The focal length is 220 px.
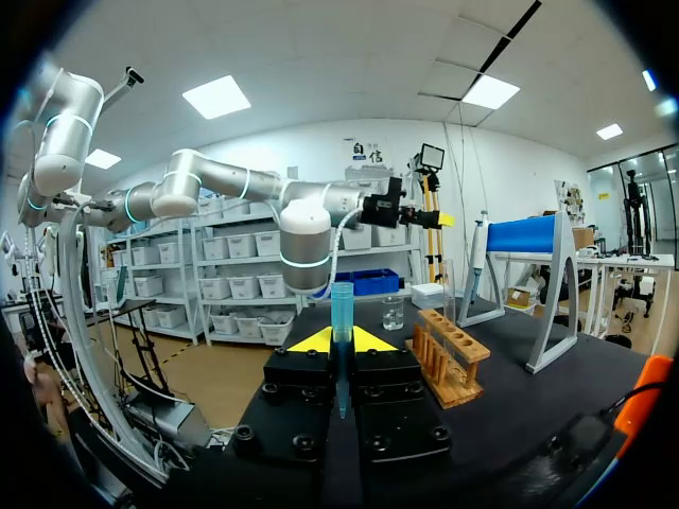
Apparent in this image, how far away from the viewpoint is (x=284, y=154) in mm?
2584

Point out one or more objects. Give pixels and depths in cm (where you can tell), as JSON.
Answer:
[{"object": "stand", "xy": [525, 239], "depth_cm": 33.4}, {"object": "rack", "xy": [452, 355]}, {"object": "beaker", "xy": [394, 310]}]

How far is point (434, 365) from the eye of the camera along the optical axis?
30.8cm

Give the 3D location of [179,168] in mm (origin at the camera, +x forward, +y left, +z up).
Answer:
(457, 444, 216)

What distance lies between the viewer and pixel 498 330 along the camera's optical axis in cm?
43.8

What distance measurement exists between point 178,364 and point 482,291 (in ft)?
12.14

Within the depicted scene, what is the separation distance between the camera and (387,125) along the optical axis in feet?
8.53

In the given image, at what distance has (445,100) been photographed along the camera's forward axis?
2.08m

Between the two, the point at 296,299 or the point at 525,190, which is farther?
the point at 525,190

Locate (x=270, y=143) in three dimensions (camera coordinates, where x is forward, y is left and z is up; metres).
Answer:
(2.586, 0.965, 1.361)

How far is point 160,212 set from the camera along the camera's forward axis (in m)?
0.46

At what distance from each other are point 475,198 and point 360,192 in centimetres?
280.1

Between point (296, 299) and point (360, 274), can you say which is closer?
point (296, 299)

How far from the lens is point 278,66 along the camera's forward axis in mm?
1474

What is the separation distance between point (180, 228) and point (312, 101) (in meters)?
2.07

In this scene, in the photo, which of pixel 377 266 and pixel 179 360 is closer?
pixel 179 360

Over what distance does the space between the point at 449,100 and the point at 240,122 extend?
102.63 inches

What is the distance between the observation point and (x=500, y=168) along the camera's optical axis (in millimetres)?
2620
